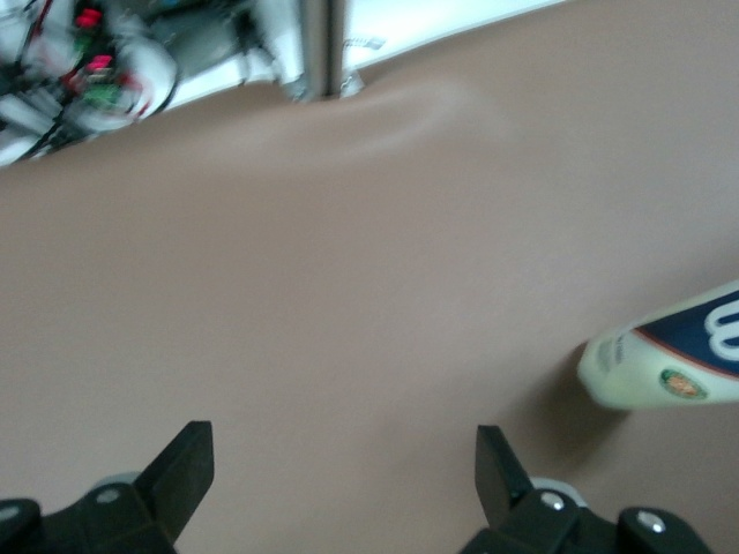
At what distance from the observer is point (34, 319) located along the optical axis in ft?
1.297

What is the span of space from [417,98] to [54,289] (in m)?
0.418

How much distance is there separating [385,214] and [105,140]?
0.979ft

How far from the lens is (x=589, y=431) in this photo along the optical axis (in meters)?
0.408

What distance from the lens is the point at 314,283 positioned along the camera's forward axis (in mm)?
430

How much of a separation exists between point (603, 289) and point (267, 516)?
382 mm

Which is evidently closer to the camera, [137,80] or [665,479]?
[665,479]

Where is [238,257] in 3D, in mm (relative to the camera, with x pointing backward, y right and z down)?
(-431, -130, -23)

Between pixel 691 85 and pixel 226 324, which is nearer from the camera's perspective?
pixel 226 324

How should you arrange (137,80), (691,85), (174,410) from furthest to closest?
(691,85) > (137,80) > (174,410)

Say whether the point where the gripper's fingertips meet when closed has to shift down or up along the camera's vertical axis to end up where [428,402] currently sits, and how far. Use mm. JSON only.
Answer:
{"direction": "down", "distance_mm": 46}

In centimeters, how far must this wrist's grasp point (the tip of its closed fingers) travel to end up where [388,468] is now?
24.0

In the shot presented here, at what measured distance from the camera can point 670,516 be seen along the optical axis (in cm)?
9.5

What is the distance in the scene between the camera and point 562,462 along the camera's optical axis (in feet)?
1.301

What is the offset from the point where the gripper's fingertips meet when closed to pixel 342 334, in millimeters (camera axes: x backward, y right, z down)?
(-252, -18, -14)

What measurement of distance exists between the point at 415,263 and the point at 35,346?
1.149 ft

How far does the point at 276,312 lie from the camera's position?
0.417 meters

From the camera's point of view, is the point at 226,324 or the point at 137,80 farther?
the point at 137,80

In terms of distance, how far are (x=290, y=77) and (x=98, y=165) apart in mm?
218

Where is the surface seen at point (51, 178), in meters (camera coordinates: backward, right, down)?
(-0.439, -0.319, -0.103)

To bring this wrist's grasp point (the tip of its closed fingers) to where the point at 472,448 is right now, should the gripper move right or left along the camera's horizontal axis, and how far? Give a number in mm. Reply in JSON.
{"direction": "right", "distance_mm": 98}

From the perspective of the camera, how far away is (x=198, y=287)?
41.8 centimetres

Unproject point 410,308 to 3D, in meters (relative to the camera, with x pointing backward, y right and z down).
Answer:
(-0.430, 0.036, 0.026)

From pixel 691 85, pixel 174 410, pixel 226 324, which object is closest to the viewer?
pixel 174 410

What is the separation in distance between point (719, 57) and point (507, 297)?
0.461m

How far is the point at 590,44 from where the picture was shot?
22.20 inches

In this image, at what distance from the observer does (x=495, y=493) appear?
0.404 ft
